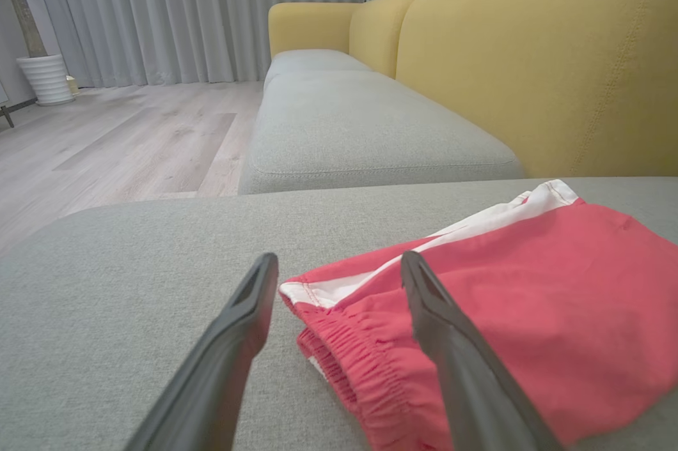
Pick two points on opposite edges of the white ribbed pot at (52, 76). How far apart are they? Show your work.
True size ≈ 27.2 cm
Edges: (30, 84), (65, 73)
Size in pixels = √((65 − 30)² + (84 − 73)²) = 37 px
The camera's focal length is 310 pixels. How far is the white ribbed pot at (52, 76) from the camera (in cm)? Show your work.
Depth = focal length × true size ÷ size in pixels = 310 × 27.2 ÷ 37 = 227.9 cm
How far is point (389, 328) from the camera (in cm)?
14.4
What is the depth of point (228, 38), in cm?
311.6
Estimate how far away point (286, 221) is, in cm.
32.9
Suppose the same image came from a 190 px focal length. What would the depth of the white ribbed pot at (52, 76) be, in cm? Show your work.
Depth = focal length × true size ÷ size in pixels = 190 × 27.2 ÷ 37 = 139.7 cm
